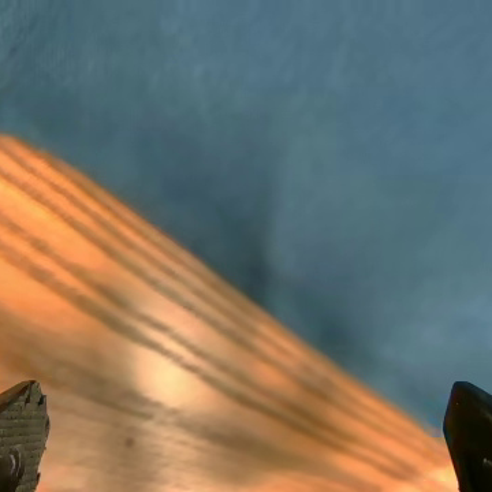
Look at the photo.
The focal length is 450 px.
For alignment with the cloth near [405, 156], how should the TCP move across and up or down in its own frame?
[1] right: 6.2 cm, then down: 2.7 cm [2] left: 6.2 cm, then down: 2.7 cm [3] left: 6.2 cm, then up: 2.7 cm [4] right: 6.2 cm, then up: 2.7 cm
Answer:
[4] right: 6.2 cm, then up: 2.7 cm
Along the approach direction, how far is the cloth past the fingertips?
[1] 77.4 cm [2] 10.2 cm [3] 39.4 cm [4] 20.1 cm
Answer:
[2] 10.2 cm
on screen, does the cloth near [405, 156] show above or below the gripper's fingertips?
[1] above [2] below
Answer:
[1] above
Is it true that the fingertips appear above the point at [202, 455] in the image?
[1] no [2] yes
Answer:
[2] yes
